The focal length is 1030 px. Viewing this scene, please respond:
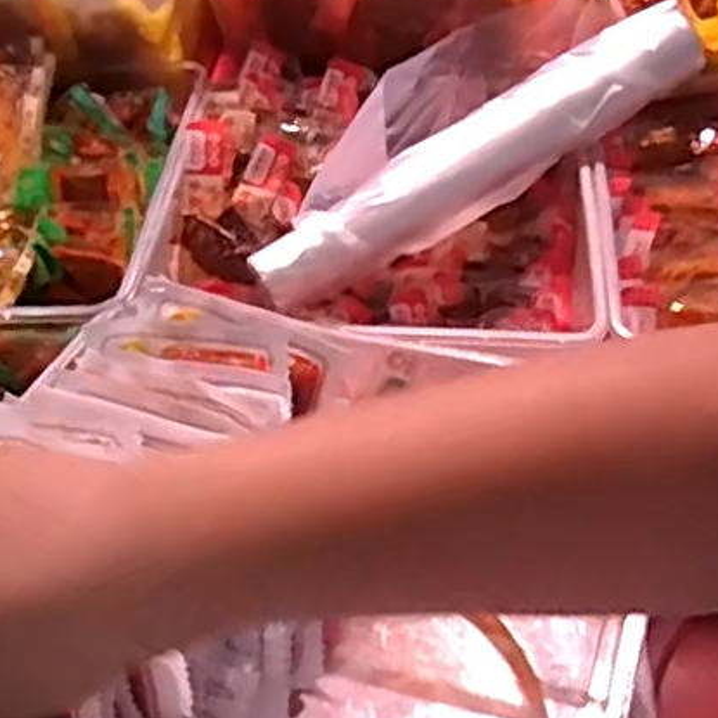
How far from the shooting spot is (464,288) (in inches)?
28.77

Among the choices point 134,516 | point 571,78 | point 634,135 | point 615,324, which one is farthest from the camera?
point 634,135

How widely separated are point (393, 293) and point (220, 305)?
0.807 ft

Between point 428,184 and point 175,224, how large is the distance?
0.593ft

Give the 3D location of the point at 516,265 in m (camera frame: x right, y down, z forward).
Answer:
(0.114, -0.068, 0.749)

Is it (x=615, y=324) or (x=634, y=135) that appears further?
(x=634, y=135)

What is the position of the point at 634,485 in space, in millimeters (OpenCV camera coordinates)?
(65, 30, 245)

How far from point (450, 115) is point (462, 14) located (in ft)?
0.27

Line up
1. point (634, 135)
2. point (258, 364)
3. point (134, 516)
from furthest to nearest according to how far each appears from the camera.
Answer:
1. point (634, 135)
2. point (258, 364)
3. point (134, 516)

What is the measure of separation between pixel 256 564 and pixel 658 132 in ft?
2.08

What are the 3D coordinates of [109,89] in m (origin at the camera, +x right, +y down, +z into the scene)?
(-0.209, -0.227, 0.861)

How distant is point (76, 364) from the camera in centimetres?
50.3

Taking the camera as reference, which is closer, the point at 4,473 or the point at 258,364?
the point at 4,473

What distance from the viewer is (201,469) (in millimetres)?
260

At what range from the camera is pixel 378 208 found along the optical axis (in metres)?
0.69

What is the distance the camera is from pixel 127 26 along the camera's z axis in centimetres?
81.8

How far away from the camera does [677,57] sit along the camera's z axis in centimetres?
72.7

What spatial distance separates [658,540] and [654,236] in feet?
1.64

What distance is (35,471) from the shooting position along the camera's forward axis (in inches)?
10.73

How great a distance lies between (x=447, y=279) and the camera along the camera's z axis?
734mm

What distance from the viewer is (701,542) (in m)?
0.25

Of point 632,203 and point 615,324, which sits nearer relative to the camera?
point 615,324

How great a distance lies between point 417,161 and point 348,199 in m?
0.05
